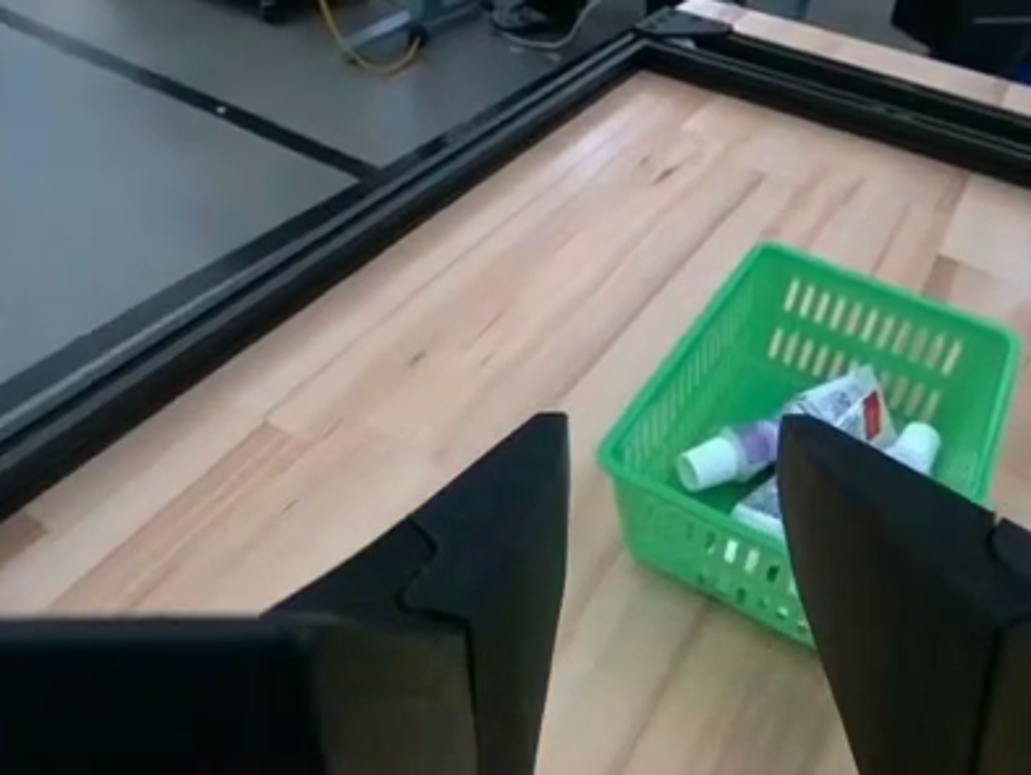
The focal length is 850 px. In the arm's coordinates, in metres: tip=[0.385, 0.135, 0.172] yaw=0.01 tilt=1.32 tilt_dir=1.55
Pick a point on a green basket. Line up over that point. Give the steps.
Green basket: pixel (909, 370)
Where the gripper would land: below the picture
Offset right in the picture ≈ 0.133 m
Offset up in the picture ≈ 0.201 m
Picture right, in the arm's axes = (cos(yaw), sin(yaw)) = (cos(0.01), sin(0.01)) = (1.000, 0.010)
Picture up, in the arm's axes = (-sin(yaw), cos(yaw)) = (-0.010, 1.000)
Move = offset right × picture right + offset up × picture up = 0.133 × (1.000, 0.010) + 0.201 × (-0.010, 1.000) = (0.131, 0.202) m
Goal = tip + move = (0.385, 0.135) + (0.131, 0.202) = (0.516, 0.337) m
Distance to move = √(0.131² + 0.202²) = 0.241 m
Lined up before moving (within 0.02 m)? 0.241 ≥ 0.02, so no
